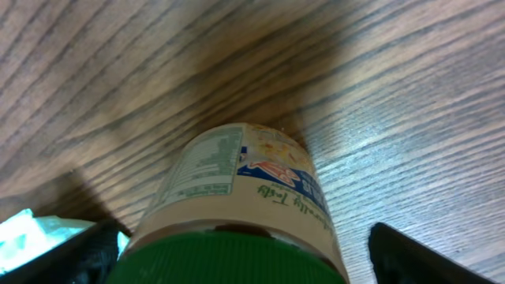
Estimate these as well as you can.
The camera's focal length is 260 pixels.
The camera is separated from the green-lidded jar at column 235, row 228 by 0.054 m.
To face the green-lidded jar at column 235, row 228 head-on, the hand should translate 0.003 m to the left and 0.032 m up.
From the fingertips, the distance to the green lid at column 213, row 256 comes to 0.049 m.
